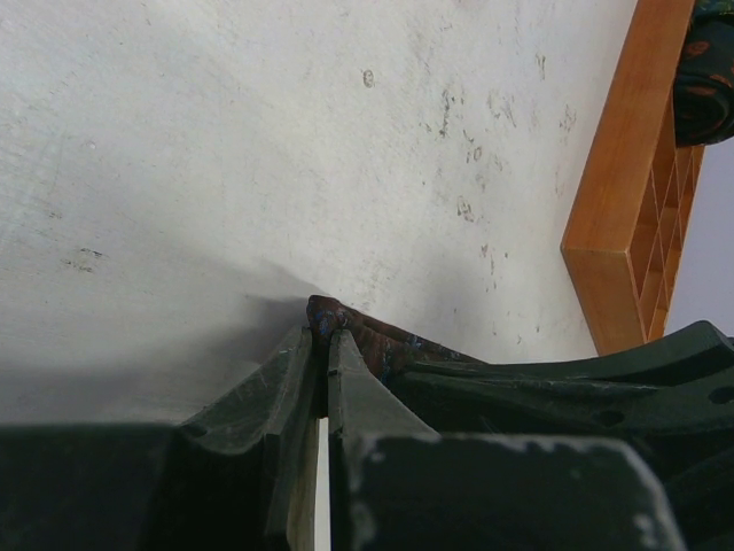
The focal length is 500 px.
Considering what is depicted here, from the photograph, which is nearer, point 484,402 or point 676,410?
point 676,410

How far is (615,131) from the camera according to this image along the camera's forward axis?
0.436 meters

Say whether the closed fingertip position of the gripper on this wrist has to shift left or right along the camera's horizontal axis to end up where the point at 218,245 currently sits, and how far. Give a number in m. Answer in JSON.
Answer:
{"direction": "left", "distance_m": 0.032}

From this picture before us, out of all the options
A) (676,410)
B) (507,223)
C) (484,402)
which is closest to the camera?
(676,410)

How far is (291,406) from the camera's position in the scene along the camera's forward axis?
0.283 feet

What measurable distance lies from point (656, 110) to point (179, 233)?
16.90 inches

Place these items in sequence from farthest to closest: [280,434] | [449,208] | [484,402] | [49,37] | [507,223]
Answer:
[507,223], [449,208], [484,402], [49,37], [280,434]

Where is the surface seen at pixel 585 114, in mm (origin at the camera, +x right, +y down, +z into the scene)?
(180, -133, 419)

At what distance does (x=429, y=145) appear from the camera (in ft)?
0.774

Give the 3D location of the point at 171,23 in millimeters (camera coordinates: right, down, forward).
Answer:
(-52, -67, 129)

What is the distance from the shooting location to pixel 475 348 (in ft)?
0.990

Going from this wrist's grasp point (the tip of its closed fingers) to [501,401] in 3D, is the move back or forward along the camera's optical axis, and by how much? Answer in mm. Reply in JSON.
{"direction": "forward", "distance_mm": 36}

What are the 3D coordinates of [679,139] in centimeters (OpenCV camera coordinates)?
(29.5, -12.8, 48.3)

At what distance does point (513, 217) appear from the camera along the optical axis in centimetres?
32.4

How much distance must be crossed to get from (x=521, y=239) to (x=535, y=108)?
86 mm

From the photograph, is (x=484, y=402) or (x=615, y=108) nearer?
(x=484, y=402)

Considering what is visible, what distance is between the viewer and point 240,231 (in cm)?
15.5

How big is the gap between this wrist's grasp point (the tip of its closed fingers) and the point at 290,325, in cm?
3.3

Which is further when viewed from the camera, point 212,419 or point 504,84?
point 504,84

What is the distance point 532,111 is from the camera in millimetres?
329

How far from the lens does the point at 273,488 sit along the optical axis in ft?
0.207

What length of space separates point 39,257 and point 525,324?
0.321 metres

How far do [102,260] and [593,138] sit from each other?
0.430 m

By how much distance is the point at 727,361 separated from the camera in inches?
6.94

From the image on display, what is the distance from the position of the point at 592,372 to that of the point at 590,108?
1.007ft

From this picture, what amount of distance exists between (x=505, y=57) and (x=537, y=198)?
0.341 ft

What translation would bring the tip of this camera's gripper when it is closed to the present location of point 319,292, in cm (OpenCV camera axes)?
(-0.5, -1.2, 3.9)
